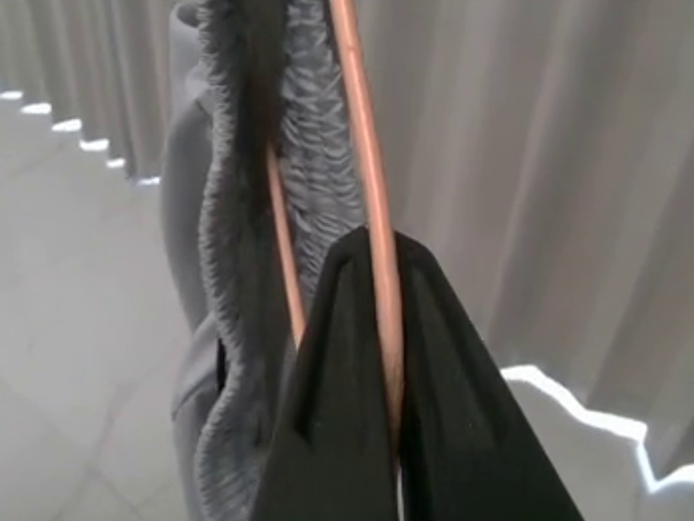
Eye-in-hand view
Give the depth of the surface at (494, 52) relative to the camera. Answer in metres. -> around 1.26 m
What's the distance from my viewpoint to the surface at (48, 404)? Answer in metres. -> around 1.41 m
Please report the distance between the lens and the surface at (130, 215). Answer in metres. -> around 2.04 m
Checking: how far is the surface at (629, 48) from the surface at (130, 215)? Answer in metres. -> around 1.51 m
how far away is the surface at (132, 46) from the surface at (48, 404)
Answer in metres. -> around 1.10 m
